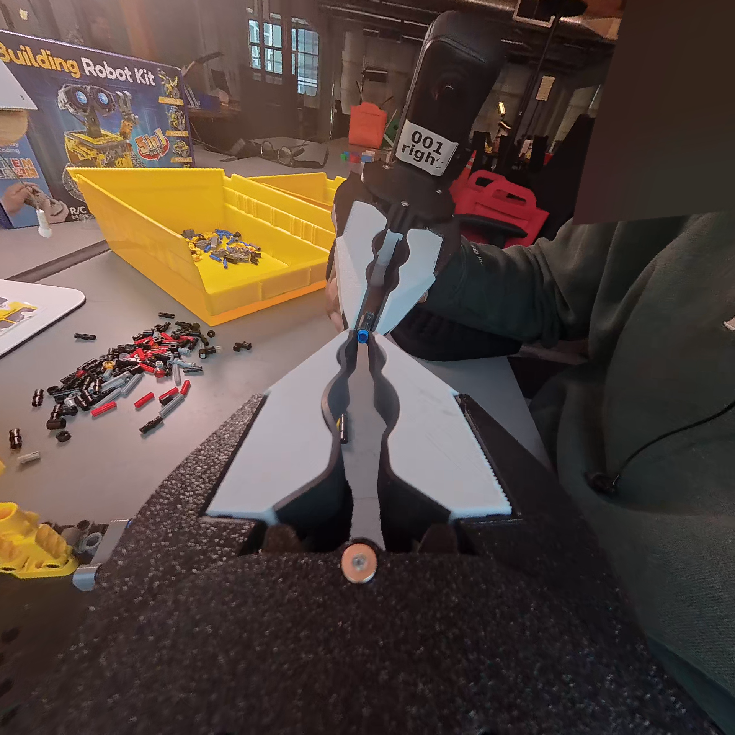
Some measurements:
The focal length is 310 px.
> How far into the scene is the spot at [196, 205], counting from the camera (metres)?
Approx. 0.516 metres
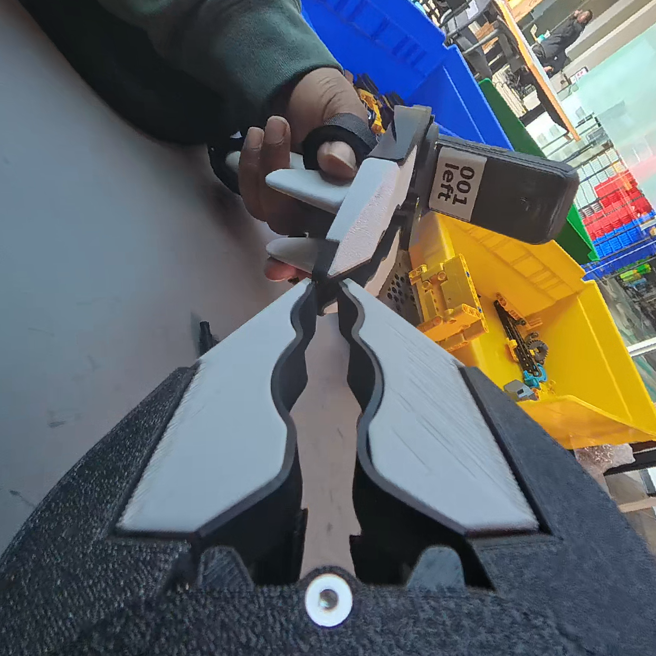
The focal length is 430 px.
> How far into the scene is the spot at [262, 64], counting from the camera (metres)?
Approx. 0.252 metres
